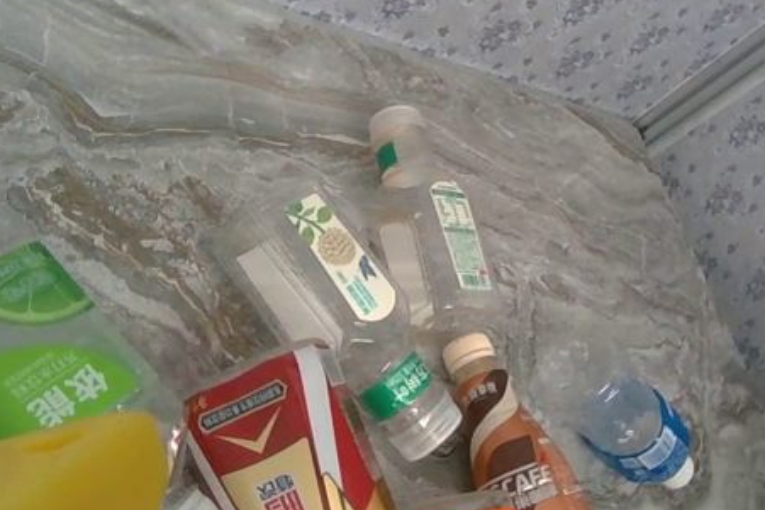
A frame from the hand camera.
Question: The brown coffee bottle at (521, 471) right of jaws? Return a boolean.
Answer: True

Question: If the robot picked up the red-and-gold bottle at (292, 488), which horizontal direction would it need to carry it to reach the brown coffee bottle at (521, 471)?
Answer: Right

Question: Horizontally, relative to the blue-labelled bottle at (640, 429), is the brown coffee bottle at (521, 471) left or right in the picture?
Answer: Left

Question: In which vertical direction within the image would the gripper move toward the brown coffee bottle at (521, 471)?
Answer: Down

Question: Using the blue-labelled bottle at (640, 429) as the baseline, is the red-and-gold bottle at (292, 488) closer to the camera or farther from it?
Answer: Closer

